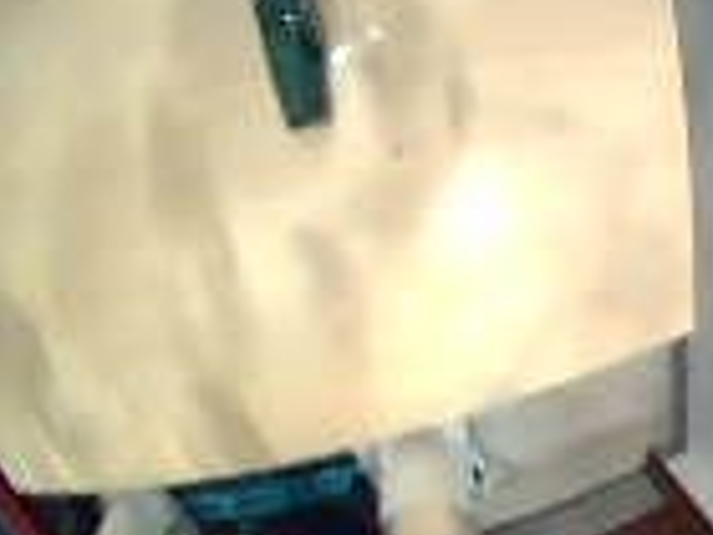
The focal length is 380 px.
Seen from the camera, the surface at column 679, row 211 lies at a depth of 27.0 centimeters.
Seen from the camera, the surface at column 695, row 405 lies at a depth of 93.7 centimeters.
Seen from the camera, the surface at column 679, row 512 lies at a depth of 95.5 centimeters.
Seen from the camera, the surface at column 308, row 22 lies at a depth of 26.3 centimeters.
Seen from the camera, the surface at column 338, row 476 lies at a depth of 47.5 centimeters.
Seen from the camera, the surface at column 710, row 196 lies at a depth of 68.7 centimeters.
